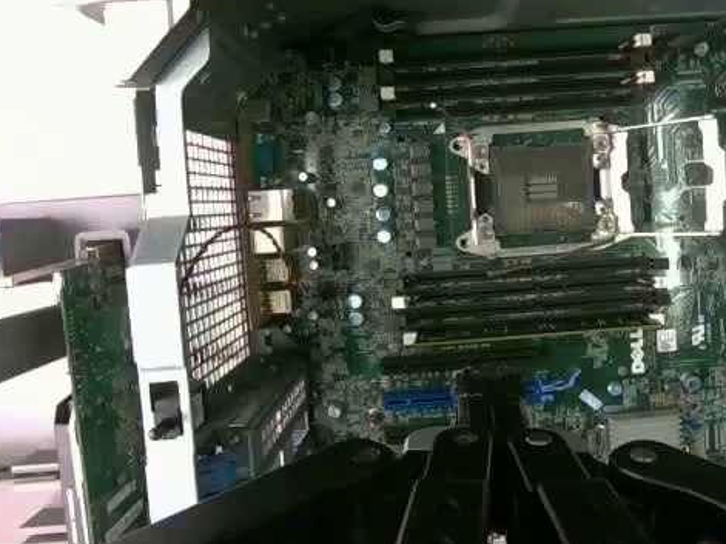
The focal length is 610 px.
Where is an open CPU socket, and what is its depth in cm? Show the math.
Location: (538, 185)
Opposite edges: (589, 120), (598, 241)
Apparent span = sqrt((598 - 589)^2 + (241 - 120)^2) = 121 px
Real span ≈ 7.0 cm
Distance = focal length * real span / apparent span = 610 * 7.0 / 121 = 35.3 cm
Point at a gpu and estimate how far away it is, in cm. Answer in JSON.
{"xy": [97, 401], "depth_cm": 30.2}
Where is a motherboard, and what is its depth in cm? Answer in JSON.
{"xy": [551, 302], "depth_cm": 35.1}
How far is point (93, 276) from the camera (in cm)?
30.2
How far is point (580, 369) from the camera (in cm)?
35.4
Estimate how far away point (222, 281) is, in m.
0.28
